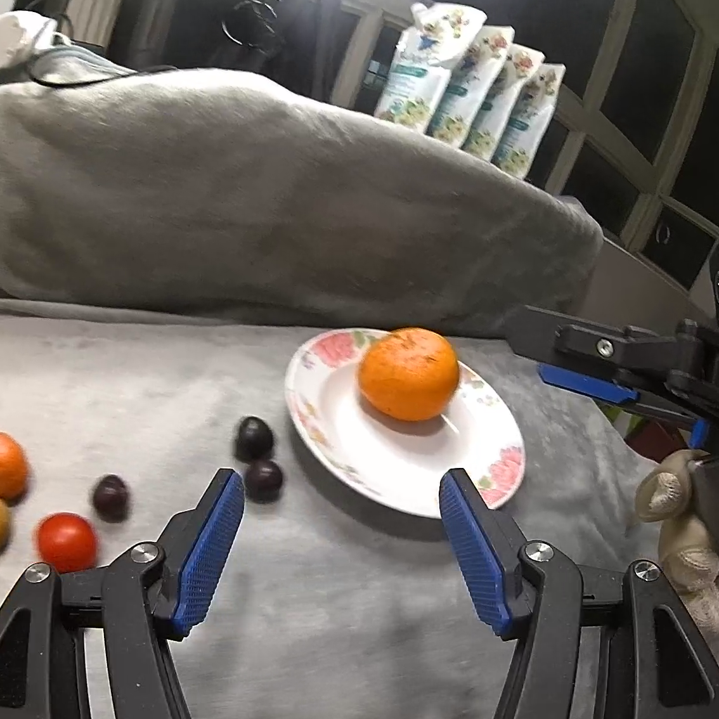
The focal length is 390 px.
the smooth large orange at pixel 407,375 or the cherry tomato at pixel 65,538 nearer camera	The cherry tomato.
true width of the smooth large orange at pixel 407,375	67 mm.
nearest pick (the floral plate, the grey blanket at pixel 340,652)	The grey blanket.
